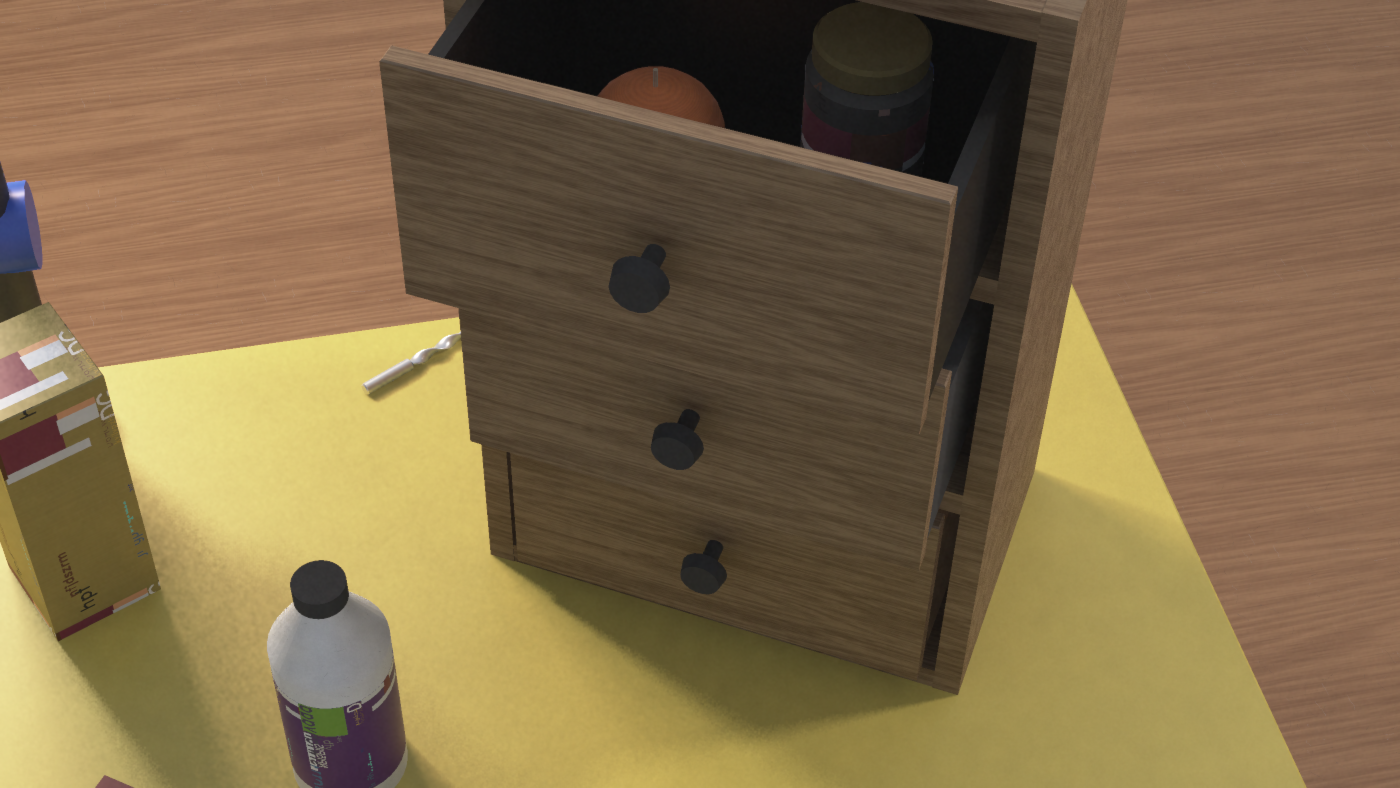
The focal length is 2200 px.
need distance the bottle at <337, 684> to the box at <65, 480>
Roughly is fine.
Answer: 0.2 m
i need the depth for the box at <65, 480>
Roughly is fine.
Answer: 1.3 m
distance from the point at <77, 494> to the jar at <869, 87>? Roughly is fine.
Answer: 0.5 m
